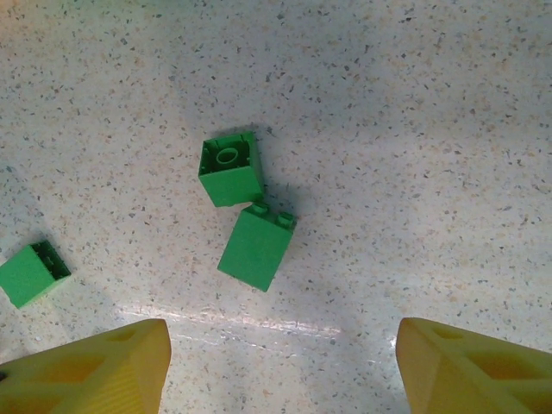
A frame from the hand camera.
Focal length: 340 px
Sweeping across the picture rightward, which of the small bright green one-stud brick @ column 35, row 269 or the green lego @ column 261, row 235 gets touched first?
The small bright green one-stud brick.
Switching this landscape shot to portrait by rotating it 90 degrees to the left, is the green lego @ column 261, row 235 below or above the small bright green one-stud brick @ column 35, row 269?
Above.
